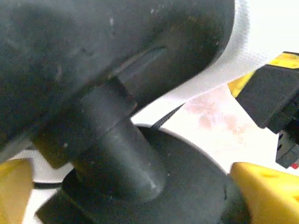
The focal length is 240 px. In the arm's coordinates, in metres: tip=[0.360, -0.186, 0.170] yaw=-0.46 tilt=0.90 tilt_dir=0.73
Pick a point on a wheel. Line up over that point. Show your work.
Wheel: at (77, 27)
Where the gripper would land: (129, 173)
Error right in the image ~ -0.033 m
Error up in the image ~ 0.029 m
Image right, in the arm's axes = (cos(yaw), sin(yaw)) = (cos(-0.46), sin(-0.46)) = (0.896, -0.444)
Image up, in the arm's axes = (-sin(yaw), cos(yaw)) = (0.444, 0.896)
Move = error right * image right + error up * image up = -0.033 * (0.896, -0.444) + 0.029 * (0.444, 0.896) = (-0.017, 0.041) m
Target = tip + move = (0.360, -0.186) + (-0.017, 0.041) = (0.343, -0.145) m
Length of the move = sqrt((-0.017)**2 + 0.041**2) = 0.044 m
Lined up before moving (within 0.02 m)? 0.044 >= 0.02, so no
